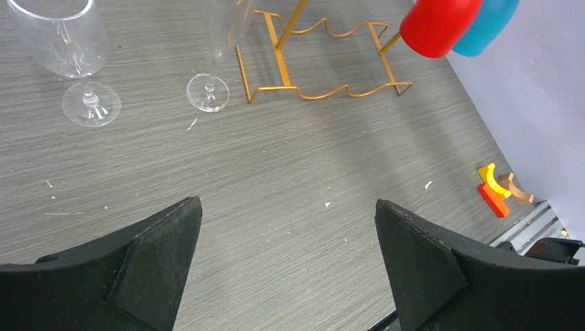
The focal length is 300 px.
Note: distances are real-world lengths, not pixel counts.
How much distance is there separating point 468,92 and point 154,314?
0.85 meters

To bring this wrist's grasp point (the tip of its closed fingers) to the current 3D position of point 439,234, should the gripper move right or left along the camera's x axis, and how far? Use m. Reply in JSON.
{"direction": "right", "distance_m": 0.050}

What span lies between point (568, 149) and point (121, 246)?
2.797 ft

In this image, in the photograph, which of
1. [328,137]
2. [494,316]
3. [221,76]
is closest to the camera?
[494,316]

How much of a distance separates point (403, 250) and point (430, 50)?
0.39 m

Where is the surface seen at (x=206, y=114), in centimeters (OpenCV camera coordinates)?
(-13.2, -8.0, 45.6)

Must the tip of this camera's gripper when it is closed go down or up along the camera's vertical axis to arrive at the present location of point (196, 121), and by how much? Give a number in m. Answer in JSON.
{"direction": "up", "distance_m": 0.085}

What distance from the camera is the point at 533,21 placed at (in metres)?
0.62

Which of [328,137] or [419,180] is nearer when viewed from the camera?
[328,137]

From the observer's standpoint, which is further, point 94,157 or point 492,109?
point 492,109

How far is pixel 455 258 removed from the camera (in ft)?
0.25

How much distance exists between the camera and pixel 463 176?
2.074ft

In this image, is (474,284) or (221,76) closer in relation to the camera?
(474,284)

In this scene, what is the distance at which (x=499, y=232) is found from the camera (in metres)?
0.61

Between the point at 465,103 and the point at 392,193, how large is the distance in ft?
1.23

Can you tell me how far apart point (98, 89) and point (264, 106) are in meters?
0.24

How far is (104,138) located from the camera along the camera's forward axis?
388mm

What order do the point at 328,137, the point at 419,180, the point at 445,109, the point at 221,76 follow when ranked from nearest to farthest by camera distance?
the point at 221,76 → the point at 328,137 → the point at 419,180 → the point at 445,109

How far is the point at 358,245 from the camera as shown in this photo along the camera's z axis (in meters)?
0.47

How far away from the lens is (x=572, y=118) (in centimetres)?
61.6

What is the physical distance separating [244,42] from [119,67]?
0.692 ft

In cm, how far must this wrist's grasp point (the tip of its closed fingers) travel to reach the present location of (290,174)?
32.5

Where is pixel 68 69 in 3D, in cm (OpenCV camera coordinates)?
(-21.9, -9.5, 28.8)

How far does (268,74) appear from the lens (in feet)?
1.74

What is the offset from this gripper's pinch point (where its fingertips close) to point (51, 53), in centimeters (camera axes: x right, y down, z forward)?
(-21.2, -11.9, 11.4)

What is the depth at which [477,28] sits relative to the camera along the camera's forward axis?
0.42 m

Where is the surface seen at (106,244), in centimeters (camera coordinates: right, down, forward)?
(-5.3, 2.2, 8.5)
